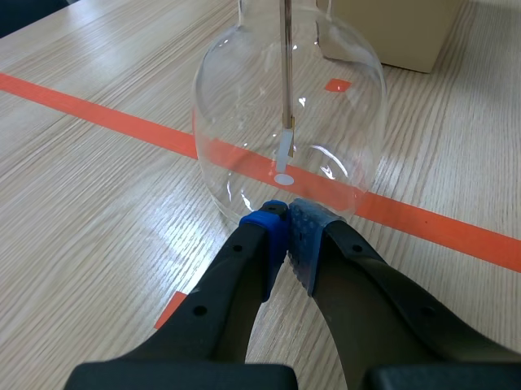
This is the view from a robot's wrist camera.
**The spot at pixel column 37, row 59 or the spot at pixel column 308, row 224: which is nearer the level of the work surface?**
The spot at pixel column 37, row 59

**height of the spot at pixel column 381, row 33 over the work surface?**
1 inch

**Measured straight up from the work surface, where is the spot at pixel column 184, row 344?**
3 inches

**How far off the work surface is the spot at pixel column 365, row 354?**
2 inches

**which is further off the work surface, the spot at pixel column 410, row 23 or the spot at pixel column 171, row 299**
The spot at pixel column 410, row 23

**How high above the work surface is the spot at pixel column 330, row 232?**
2 inches

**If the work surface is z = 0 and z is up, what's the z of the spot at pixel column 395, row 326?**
3 inches

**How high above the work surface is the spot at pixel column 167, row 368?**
4 inches

